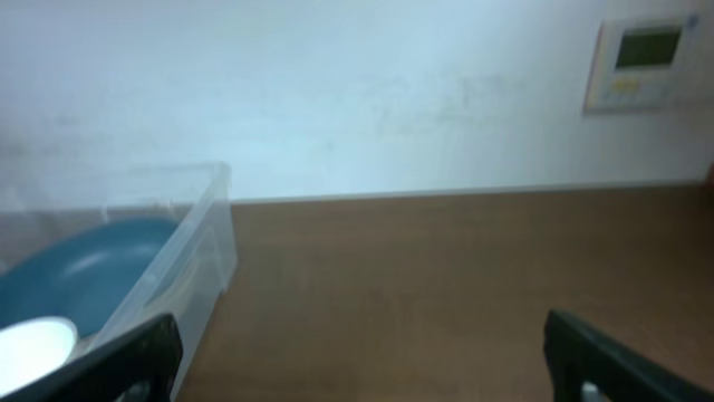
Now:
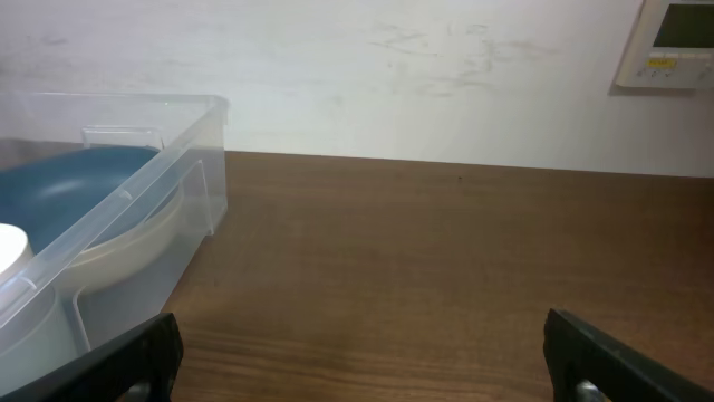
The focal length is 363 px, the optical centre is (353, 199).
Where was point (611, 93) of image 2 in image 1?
[584, 115]
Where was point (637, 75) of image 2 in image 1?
[605, 97]
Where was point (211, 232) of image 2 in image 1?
[224, 289]
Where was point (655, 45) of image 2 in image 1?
[616, 70]
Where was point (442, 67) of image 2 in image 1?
[424, 107]
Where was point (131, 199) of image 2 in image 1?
[156, 281]
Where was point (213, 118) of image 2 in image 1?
[218, 185]
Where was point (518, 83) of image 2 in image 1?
[496, 114]
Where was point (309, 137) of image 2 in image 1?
[307, 182]
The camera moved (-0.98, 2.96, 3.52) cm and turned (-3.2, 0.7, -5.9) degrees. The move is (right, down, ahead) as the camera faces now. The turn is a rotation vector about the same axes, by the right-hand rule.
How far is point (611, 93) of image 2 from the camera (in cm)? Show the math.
In image 1: (584, 115)
Lens distortion: small
With the camera's turn undone = (584, 115) rotated by (3.2, -0.7, 5.9) degrees = (589, 118)
Parallax in y = 118 - 93 = 25 px
Pixels from centre = 118 - 199 = -81 px
Depth = (focal length * move down - pixels from centre * move ahead) / parallax = (363 * 2.96 - (-81) * 3.52) / 25 = (1074.48 - (-285.12)) / 25 = 1359.6 / 25 = 54.4 cm
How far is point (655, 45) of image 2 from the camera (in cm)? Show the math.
In image 1: (616, 70)
Lens distortion: small
With the camera's turn undone = (616, 70) rotated by (3.2, -0.7, 5.9) degrees = (627, 76)
Parallax in y = 76 - 45 = 31 px
Pixels from centre = 76 - 199 = -123 px
Depth = (focal length * move down - pixels from centre * move ahead) / parallax = (363 * 2.96 - (-123) * 3.52) / 31 = (1074.48 - (-432.96)) / 31 = 1507.44 / 31 = 48.6 cm
